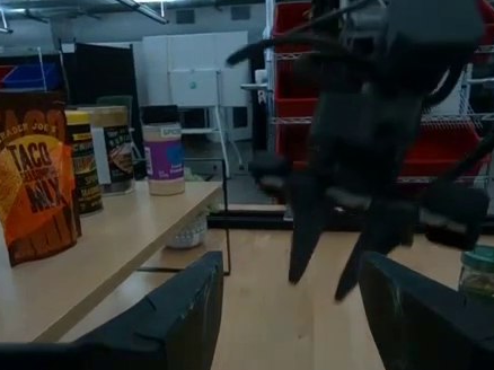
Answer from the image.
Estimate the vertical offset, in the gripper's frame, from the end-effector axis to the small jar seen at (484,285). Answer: down 5.3 in
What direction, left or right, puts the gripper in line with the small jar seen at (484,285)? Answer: right
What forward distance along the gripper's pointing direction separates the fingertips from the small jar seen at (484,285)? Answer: 8.0 in
